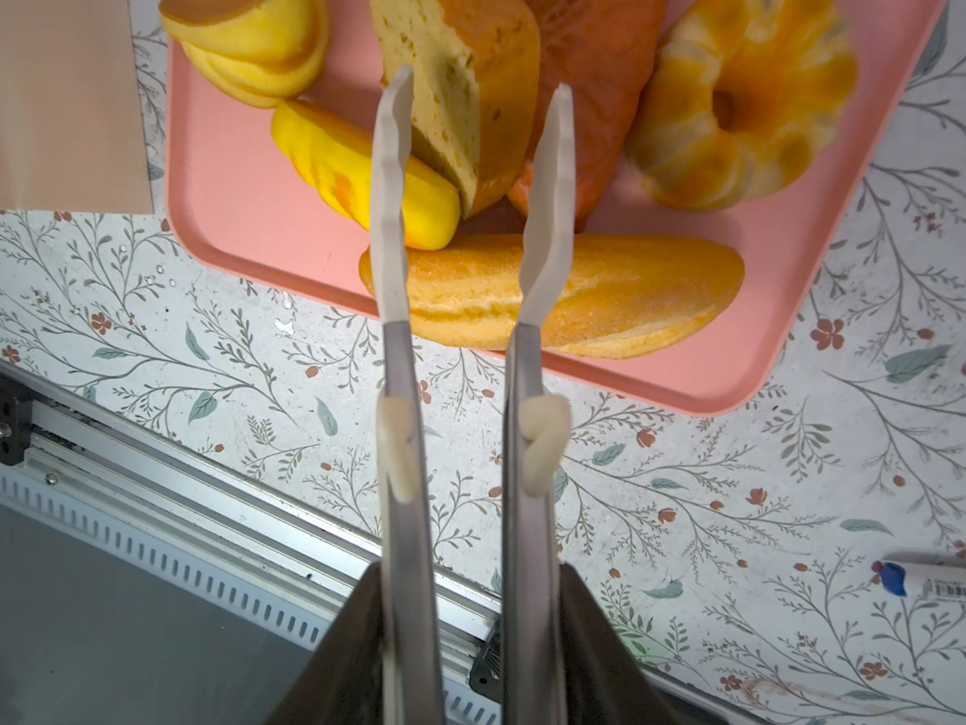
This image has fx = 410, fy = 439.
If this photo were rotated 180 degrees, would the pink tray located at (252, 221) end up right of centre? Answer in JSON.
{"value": "yes"}
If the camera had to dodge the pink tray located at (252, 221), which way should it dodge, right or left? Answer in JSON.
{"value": "right"}
